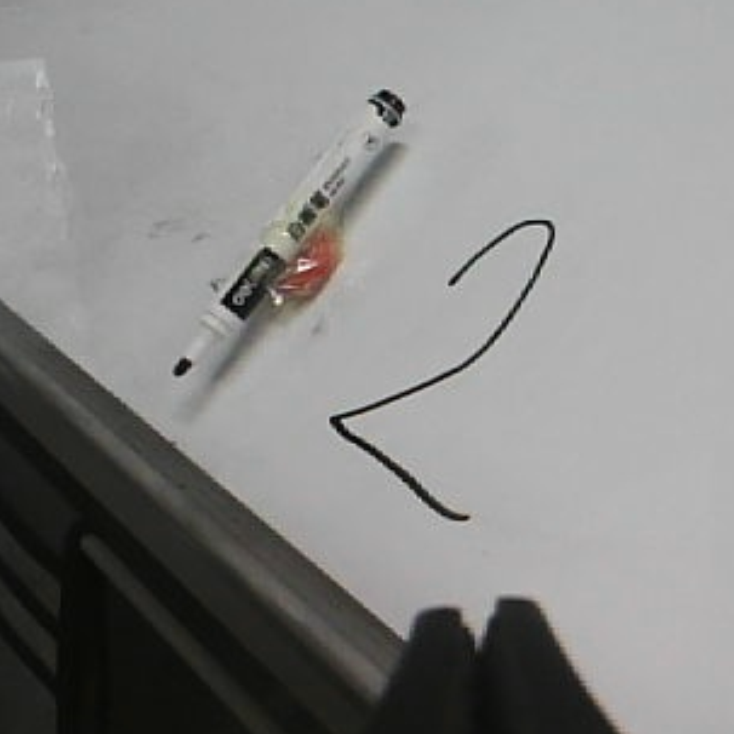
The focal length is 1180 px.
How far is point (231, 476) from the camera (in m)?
0.432
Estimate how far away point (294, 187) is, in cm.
50.8
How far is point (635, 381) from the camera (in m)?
0.367
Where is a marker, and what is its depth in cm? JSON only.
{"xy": [345, 163], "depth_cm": 45.9}
